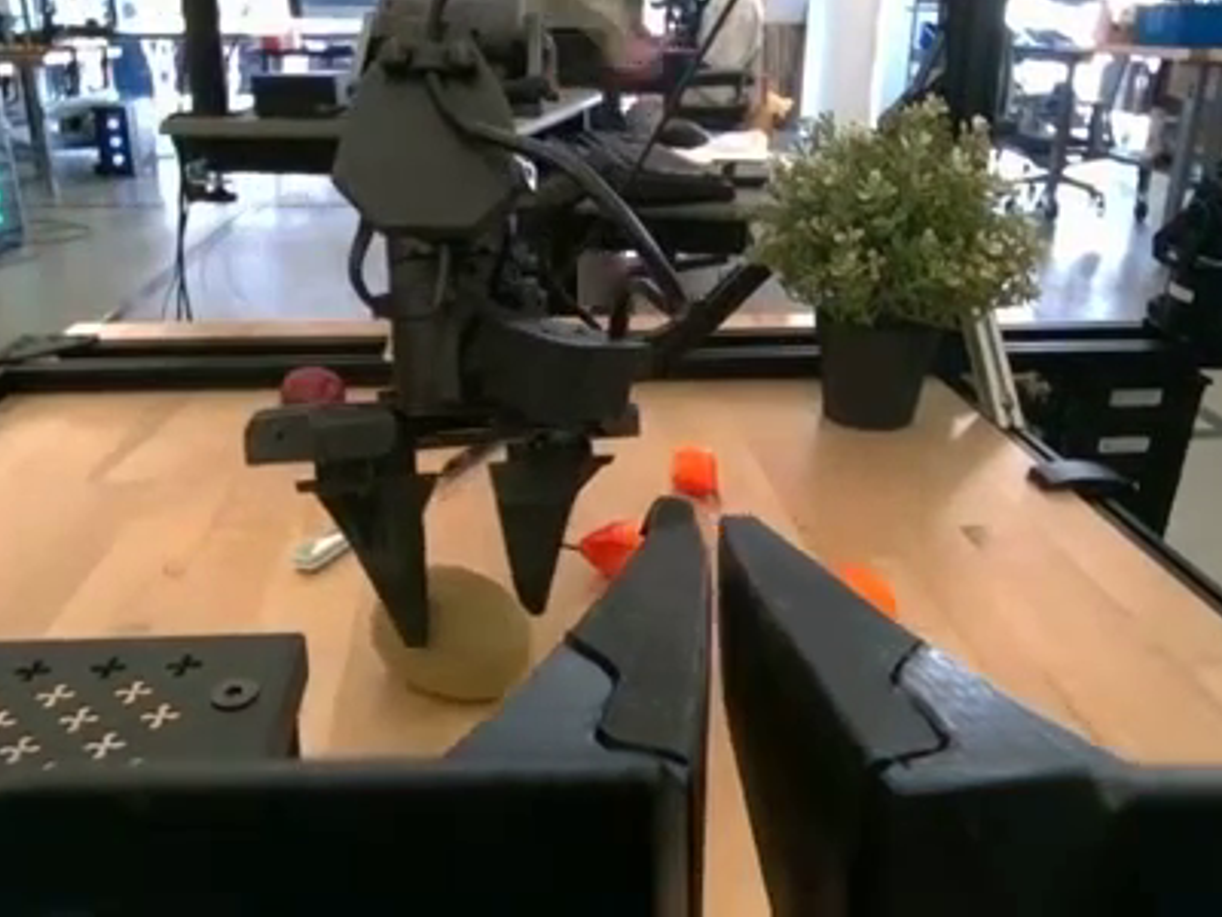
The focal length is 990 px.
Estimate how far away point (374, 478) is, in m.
0.36
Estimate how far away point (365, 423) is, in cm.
34.7
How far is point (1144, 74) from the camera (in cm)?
477.7
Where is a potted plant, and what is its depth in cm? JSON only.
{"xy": [893, 246], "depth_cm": 60.5}
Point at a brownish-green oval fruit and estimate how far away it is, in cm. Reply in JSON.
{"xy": [456, 640], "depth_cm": 40.9}
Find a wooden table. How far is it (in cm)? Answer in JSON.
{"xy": [22, 505], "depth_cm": 56.3}
